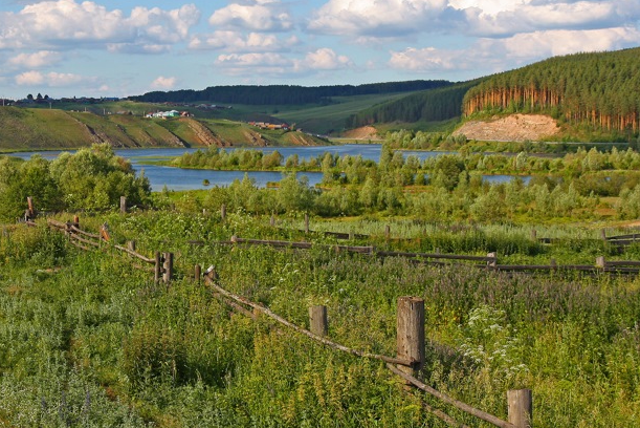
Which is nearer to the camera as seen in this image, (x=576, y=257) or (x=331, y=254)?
(x=331, y=254)

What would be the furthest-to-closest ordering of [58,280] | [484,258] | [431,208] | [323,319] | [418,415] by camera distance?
[431,208] → [484,258] → [58,280] → [323,319] → [418,415]

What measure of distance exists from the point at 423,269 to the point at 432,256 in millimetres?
5549

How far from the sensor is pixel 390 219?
4962 centimetres

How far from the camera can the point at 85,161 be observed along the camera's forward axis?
40378 millimetres

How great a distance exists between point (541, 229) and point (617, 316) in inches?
1013

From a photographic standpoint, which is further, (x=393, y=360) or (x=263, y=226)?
(x=263, y=226)

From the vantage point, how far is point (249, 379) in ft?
28.2

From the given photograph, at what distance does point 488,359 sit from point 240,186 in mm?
47597

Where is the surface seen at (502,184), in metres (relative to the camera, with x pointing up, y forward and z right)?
(2.66, 62.97, 16.24)

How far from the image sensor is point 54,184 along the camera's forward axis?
33017mm

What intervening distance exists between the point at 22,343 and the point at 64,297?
3042 mm

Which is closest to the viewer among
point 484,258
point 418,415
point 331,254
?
point 418,415

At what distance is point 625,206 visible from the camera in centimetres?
5325

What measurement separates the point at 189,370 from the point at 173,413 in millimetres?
1068

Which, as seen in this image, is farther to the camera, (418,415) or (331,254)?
(331,254)

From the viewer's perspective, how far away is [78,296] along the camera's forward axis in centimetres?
1402

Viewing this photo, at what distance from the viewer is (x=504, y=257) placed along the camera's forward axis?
81.5 feet

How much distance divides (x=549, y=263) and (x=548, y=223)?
27.0 m

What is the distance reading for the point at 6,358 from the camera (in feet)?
34.7

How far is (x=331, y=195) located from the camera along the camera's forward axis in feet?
192

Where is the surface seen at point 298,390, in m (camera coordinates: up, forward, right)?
(-1.87, 7.53, -0.23)

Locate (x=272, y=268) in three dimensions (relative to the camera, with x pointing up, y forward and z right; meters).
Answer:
(-1.16, 15.19, -1.01)
